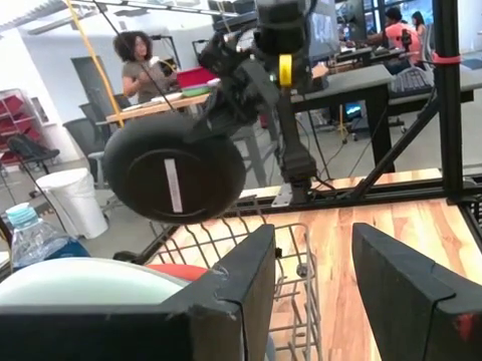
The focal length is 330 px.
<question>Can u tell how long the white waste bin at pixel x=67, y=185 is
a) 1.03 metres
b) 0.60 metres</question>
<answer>b</answer>
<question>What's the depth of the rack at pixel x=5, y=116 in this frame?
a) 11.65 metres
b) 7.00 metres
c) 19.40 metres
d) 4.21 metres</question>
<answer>d</answer>
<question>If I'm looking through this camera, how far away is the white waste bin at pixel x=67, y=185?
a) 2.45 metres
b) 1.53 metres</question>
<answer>a</answer>
